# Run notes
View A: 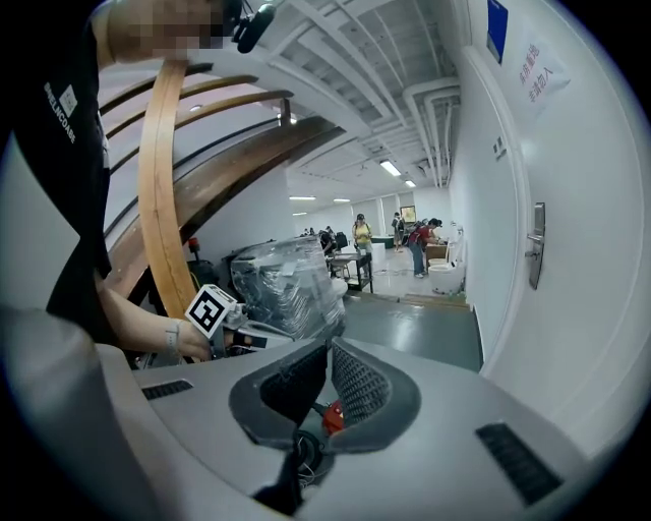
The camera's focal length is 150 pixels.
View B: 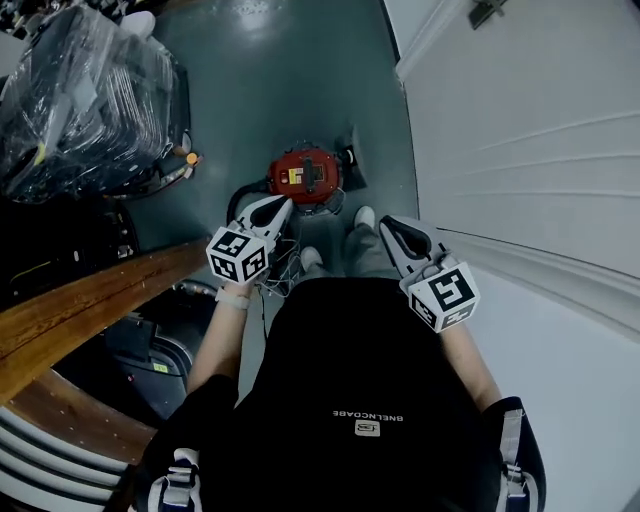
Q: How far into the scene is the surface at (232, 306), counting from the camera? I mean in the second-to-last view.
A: 0.23 meters
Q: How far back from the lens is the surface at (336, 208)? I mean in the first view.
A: 5.27 meters
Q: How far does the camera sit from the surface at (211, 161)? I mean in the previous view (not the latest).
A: 0.66 meters
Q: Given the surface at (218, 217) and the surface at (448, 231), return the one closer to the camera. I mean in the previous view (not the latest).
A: the surface at (218, 217)
